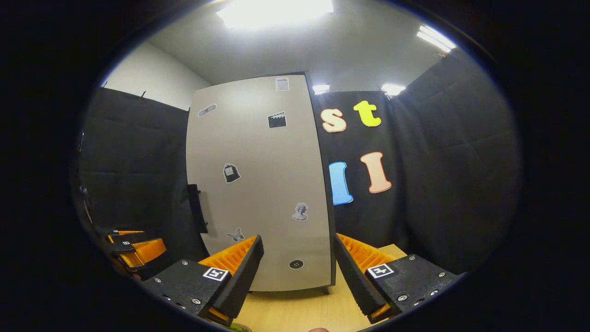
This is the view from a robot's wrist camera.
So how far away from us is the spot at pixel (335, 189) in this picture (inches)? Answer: approx. 31.4 inches
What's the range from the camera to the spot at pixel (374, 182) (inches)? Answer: approx. 29.6 inches
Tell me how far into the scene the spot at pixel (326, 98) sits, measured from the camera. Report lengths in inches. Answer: approx. 38.1 inches
